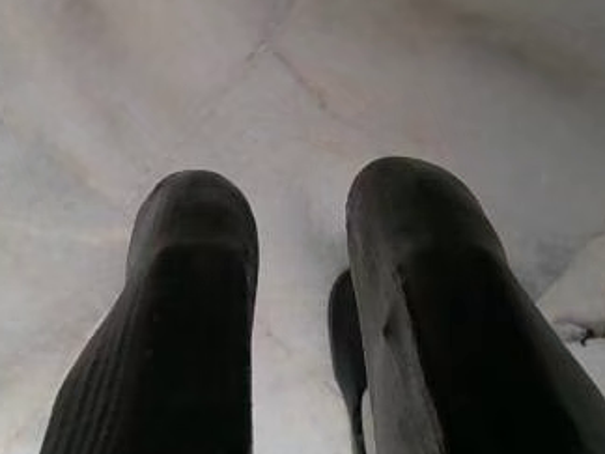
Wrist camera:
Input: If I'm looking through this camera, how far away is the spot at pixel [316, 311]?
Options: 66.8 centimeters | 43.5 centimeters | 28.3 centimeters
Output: 66.8 centimeters
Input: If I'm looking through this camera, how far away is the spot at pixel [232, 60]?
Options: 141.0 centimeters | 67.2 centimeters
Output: 67.2 centimeters
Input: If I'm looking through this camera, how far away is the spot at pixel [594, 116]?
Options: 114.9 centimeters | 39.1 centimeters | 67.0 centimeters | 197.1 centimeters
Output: 67.0 centimeters
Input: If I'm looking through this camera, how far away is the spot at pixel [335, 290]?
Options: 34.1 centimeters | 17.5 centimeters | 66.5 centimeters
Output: 66.5 centimeters
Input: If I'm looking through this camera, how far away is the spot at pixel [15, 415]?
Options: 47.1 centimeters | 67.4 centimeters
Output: 67.4 centimeters
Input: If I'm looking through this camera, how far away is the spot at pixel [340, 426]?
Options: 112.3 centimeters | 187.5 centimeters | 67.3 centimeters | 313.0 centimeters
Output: 67.3 centimeters
